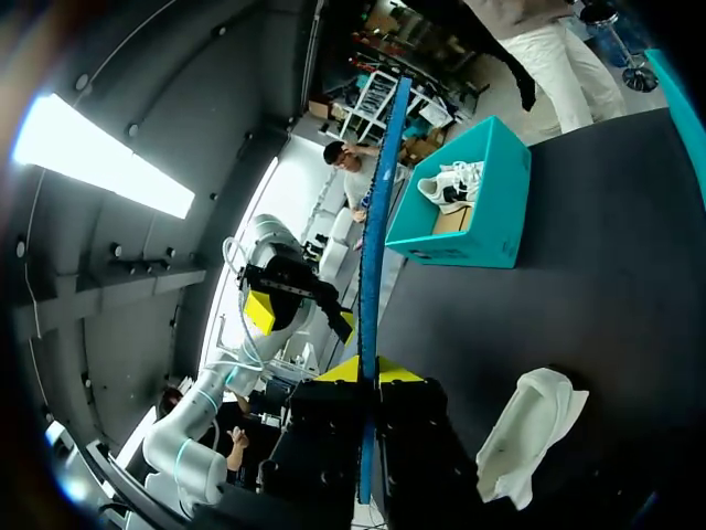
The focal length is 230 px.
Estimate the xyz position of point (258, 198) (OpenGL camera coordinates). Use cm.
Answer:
(-228.3, 150.0, -417.5)

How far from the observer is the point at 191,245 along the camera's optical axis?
11.867 ft

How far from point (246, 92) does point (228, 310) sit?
4354mm

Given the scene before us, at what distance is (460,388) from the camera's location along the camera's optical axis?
38.3 centimetres

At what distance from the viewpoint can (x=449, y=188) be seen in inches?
21.70

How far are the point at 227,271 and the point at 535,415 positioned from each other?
5047mm

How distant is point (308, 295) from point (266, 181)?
4797 mm

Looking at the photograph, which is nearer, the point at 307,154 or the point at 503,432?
the point at 503,432

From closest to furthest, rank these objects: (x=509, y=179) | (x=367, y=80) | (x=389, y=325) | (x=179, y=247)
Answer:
1. (x=509, y=179)
2. (x=389, y=325)
3. (x=367, y=80)
4. (x=179, y=247)

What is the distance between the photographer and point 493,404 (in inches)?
11.77

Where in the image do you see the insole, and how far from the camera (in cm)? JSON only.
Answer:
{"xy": [374, 221], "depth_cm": 8.6}

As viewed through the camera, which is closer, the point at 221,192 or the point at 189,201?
the point at 189,201

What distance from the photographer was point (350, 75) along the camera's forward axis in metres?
2.349

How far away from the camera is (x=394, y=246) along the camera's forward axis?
0.637m

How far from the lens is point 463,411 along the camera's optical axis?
0.347 meters

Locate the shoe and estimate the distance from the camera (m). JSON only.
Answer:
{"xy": [530, 431], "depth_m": 0.172}

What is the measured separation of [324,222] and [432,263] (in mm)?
3685

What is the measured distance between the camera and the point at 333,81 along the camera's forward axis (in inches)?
97.84

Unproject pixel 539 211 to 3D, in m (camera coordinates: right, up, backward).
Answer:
(0.330, 0.118, -0.354)
